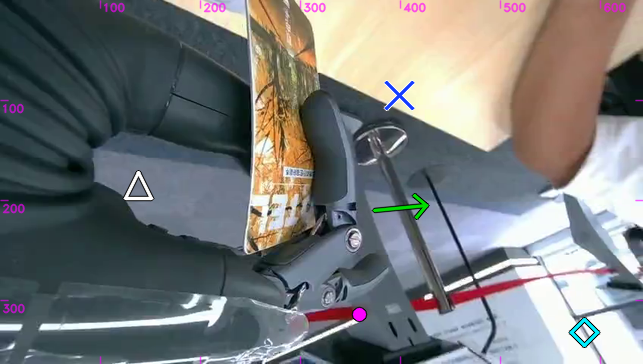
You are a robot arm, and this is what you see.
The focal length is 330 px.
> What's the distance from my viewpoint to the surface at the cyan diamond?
approximately 504 cm
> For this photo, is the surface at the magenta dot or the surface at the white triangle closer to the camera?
the surface at the magenta dot
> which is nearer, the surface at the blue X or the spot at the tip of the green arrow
the surface at the blue X
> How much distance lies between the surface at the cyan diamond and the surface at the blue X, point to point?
approximately 658 cm
